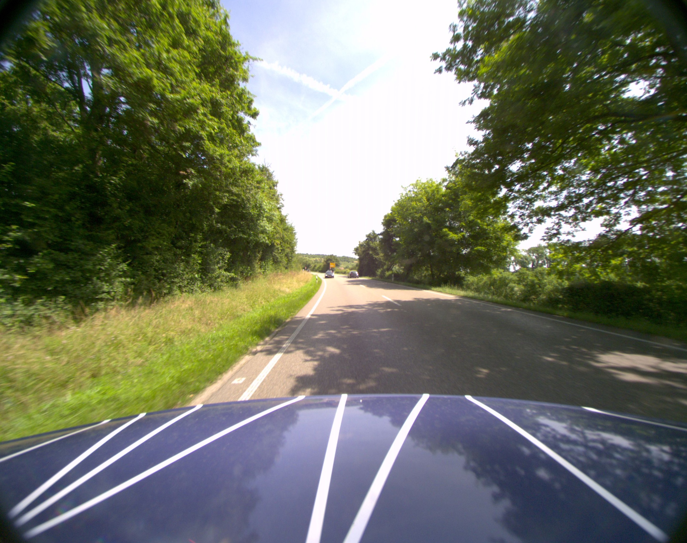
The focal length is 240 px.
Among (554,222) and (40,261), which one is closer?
(40,261)

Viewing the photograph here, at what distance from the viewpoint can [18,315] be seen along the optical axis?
190 inches

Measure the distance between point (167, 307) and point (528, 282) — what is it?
46038 mm

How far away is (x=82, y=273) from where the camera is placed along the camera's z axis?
5913 millimetres

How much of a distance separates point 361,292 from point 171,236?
1234 cm

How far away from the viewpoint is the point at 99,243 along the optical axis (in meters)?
7.04

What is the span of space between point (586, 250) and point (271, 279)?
19385 mm

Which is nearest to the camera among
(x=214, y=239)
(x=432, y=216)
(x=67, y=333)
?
(x=67, y=333)

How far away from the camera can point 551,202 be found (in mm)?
9892

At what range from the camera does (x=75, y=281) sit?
5.74 metres

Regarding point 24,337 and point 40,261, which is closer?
point 24,337

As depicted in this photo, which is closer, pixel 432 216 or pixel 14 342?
pixel 14 342

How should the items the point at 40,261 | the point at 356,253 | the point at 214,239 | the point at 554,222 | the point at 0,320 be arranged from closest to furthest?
the point at 0,320, the point at 40,261, the point at 554,222, the point at 214,239, the point at 356,253

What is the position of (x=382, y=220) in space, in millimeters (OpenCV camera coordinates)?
(5337, -7658, 34271)

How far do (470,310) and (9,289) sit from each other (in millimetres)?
12409

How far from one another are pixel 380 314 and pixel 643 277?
11.1m

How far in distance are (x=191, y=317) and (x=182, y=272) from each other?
3.48m

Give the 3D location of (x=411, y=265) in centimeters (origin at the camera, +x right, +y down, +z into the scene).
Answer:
(938, -122, 3393)

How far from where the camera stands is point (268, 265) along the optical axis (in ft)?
74.6

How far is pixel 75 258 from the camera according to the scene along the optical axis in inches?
248

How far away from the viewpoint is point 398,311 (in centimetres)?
958

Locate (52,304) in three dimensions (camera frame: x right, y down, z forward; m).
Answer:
(-6.72, 0.70, 5.55)

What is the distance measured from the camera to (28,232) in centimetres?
511
